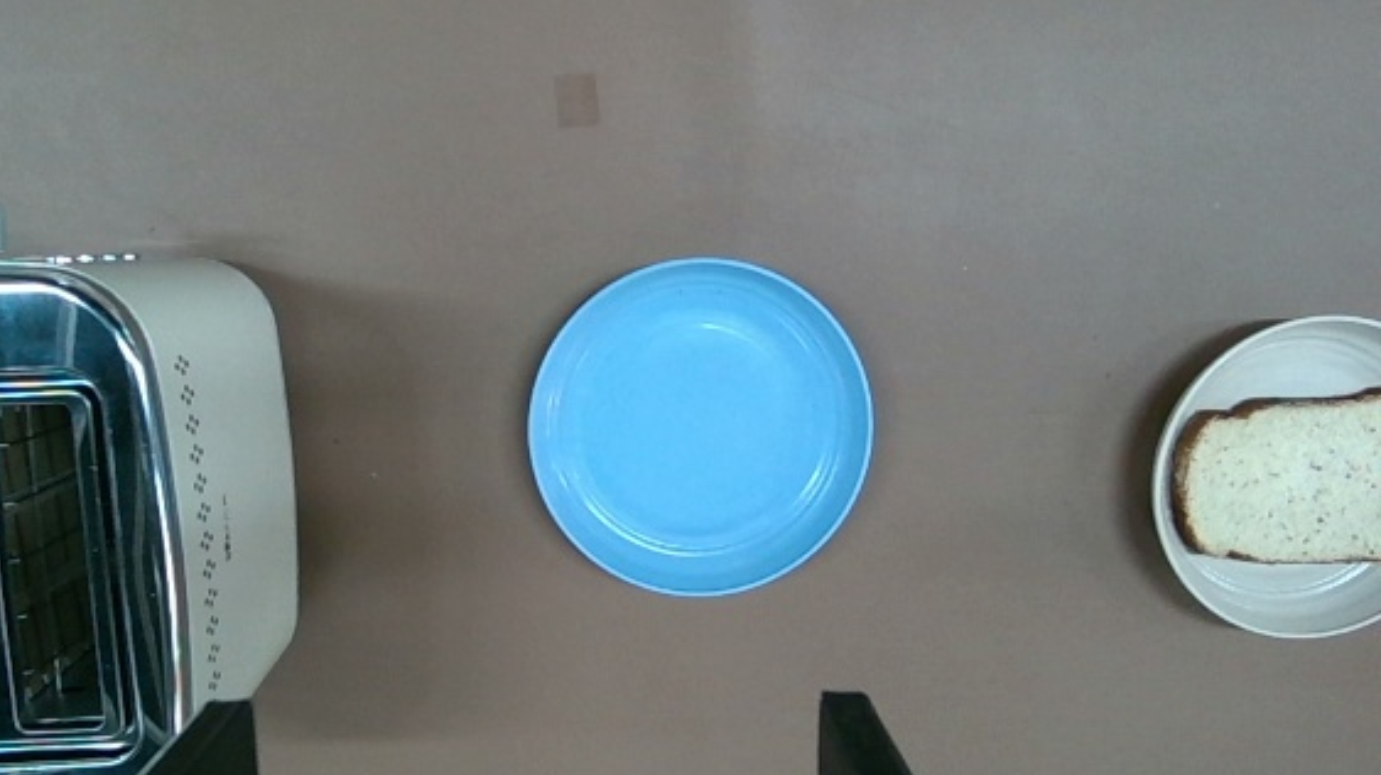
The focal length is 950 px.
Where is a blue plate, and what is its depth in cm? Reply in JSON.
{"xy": [702, 408], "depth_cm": 55.8}
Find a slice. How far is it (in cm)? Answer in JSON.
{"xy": [1274, 477], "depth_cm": 56.1}
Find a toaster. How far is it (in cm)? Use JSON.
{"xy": [101, 391], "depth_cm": 37.4}
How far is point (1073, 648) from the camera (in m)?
0.593
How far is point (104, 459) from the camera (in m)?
0.382
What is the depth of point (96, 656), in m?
0.413
